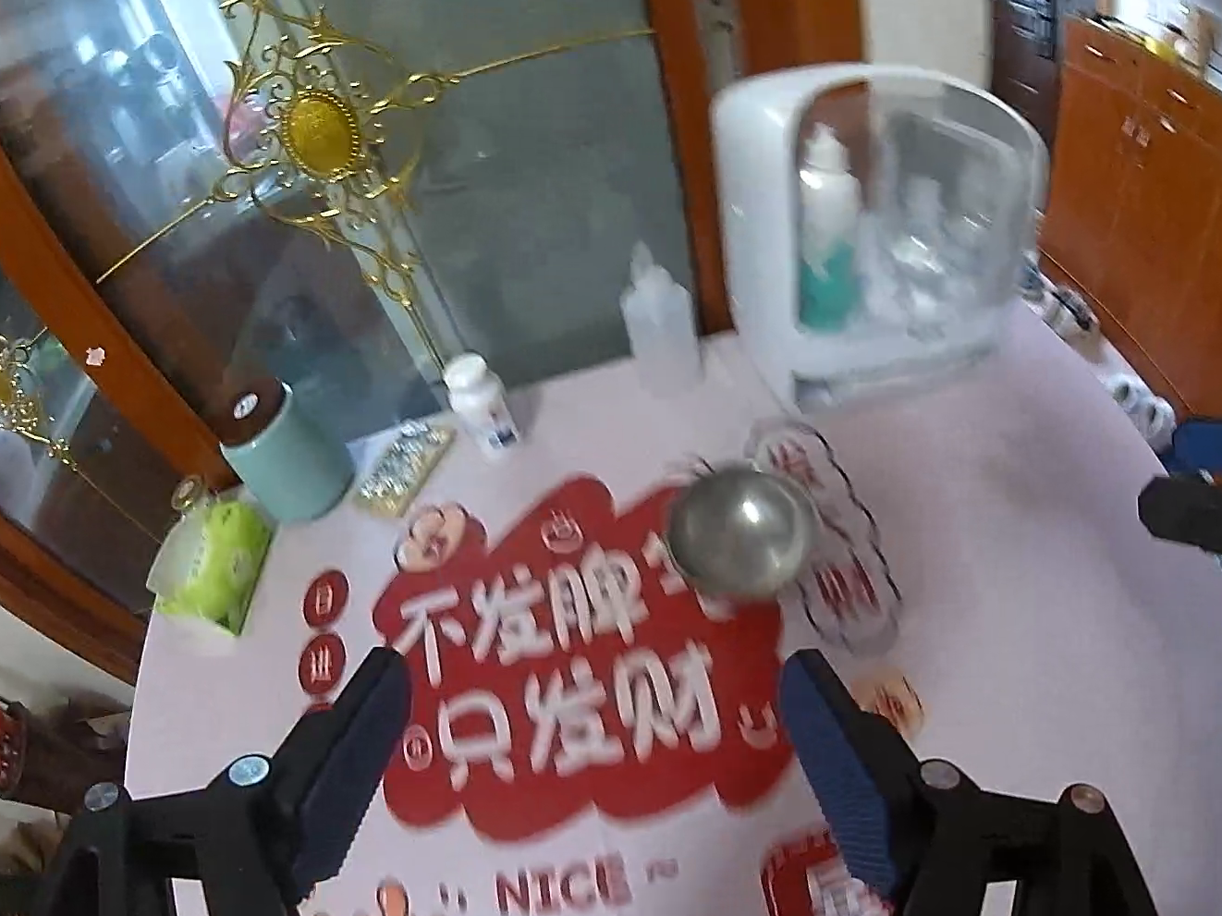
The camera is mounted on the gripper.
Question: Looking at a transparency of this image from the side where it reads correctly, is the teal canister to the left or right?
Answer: left

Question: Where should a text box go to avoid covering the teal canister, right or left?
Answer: right

